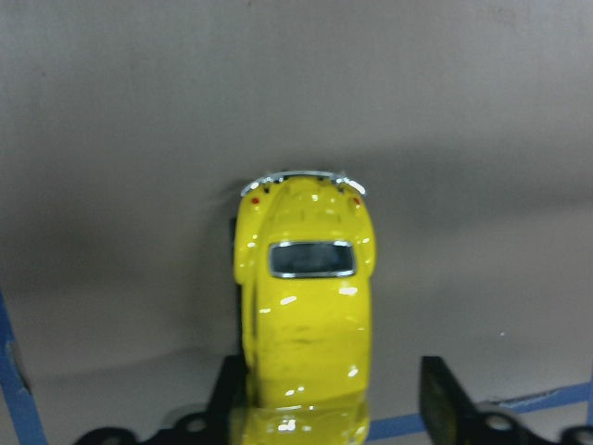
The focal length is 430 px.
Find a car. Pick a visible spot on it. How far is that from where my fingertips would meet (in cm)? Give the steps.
Where the fingertips would meet: at (332, 378), depth ~ 16.0 cm
Car: at (303, 259), depth ~ 12.8 cm
Ahead = object depth - fingertip depth = 12.8 - 16.0 = -3.2 cm
Right of the fingertips ~ -1.1 cm
Down from the fingertips ~ -4.7 cm
Total distance = sqrt(ahead**2 + right**2 + down**2) = sqrt((-3.2)**2 + (-1.1)**2 + (-4.7)**2) = 5.8 cm
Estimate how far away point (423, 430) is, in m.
0.12
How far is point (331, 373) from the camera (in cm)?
13.0
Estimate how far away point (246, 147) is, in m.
0.15
